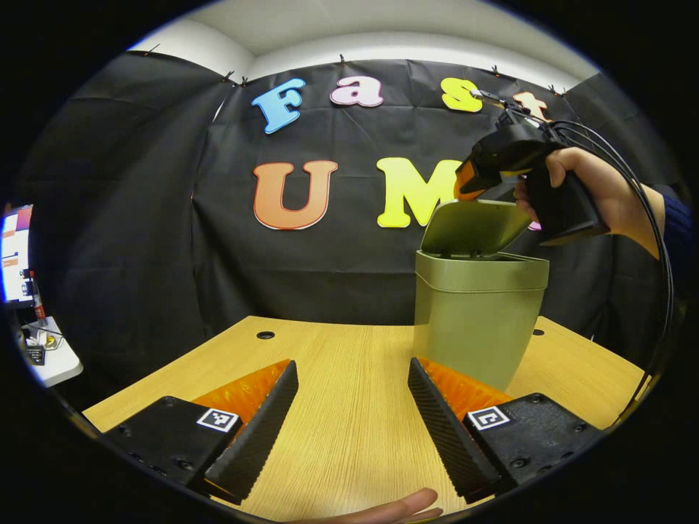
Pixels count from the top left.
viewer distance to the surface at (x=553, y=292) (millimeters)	640
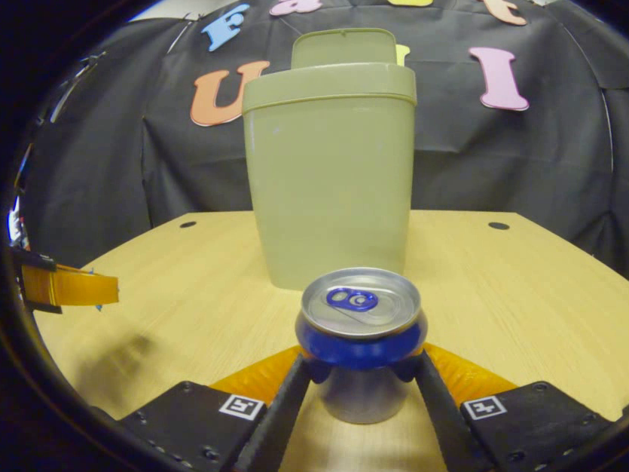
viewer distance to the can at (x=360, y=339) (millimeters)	93
